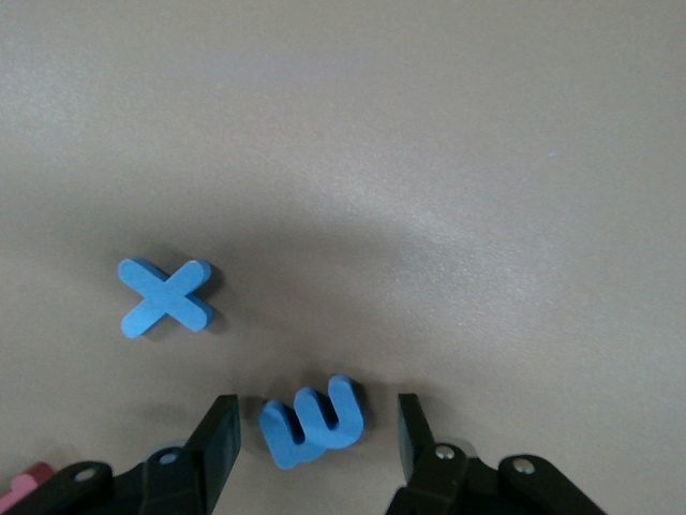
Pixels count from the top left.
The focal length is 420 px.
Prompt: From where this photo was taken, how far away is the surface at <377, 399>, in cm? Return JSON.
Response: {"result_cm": 16.0}

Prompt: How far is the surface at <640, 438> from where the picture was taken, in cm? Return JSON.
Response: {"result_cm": 16.2}

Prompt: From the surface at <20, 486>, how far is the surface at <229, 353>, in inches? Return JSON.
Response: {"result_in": 3.5}

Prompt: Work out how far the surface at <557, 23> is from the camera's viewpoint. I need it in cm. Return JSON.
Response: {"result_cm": 15.7}

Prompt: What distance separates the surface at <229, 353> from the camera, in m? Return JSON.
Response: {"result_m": 0.158}

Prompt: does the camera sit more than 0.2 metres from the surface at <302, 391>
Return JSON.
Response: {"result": false}

